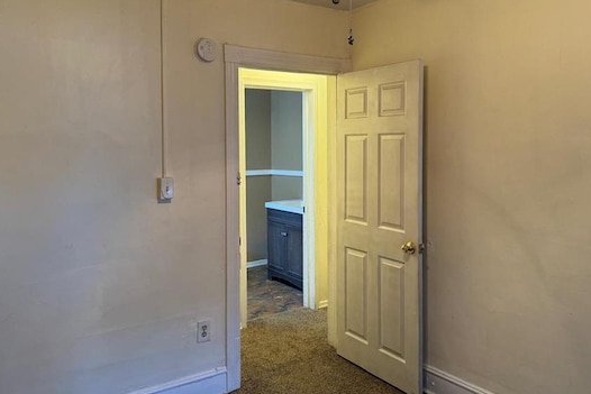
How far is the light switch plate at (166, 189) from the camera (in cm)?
260.0
